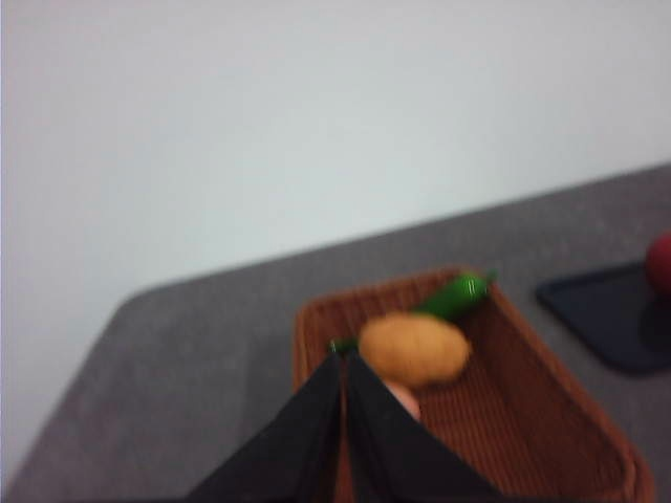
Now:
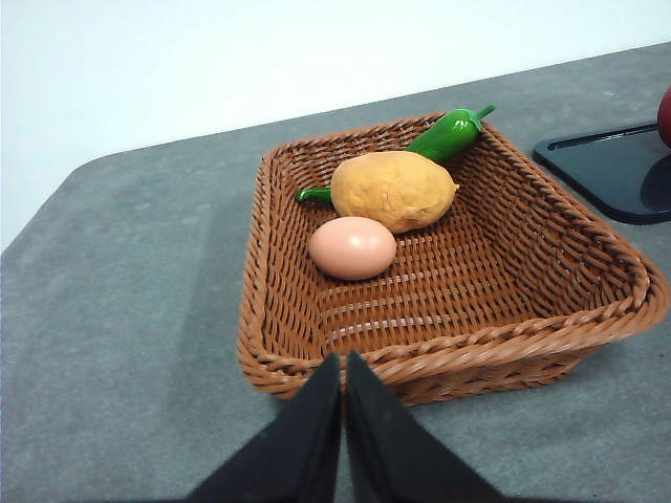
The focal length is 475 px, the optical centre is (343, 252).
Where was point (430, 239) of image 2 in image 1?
[450, 396]
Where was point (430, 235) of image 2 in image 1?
[450, 391]
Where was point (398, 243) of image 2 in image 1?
[421, 401]
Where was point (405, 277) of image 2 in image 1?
hidden
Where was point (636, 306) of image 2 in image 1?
[626, 499]
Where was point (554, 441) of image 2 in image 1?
out of view
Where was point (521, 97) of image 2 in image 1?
[522, 230]
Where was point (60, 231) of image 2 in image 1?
[112, 374]
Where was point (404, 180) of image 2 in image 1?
[423, 348]
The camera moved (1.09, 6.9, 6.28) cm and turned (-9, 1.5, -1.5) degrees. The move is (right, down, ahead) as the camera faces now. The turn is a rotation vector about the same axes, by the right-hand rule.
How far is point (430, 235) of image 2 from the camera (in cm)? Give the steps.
In image 1: (450, 391)
Lens distortion: small
Without the rotation = (450, 391) rotated by (9, -1.5, 1.5) degrees = (431, 315)
Shift in y = 315 - 235 = 80 px
Pixels from centre = 315 - 252 = 63 px
Depth = (focal length * move down - pixels from centre * move ahead) / shift = (475 * 6.9 - 63 * 6.28) / 80 = (3277.5 - 395.64) / 80 = 2881.86 / 80 = 36.0 cm
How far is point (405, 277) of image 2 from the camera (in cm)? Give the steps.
In image 1: hidden, so can't triangulate
Depth: about 32.9 cm
